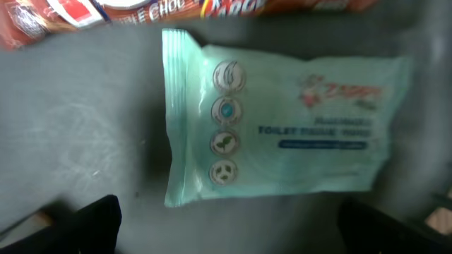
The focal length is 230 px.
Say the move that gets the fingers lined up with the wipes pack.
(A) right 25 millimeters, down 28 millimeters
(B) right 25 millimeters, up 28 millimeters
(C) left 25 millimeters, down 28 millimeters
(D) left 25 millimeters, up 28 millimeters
(B)
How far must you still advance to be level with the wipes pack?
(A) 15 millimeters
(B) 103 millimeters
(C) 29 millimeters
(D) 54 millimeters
(C)
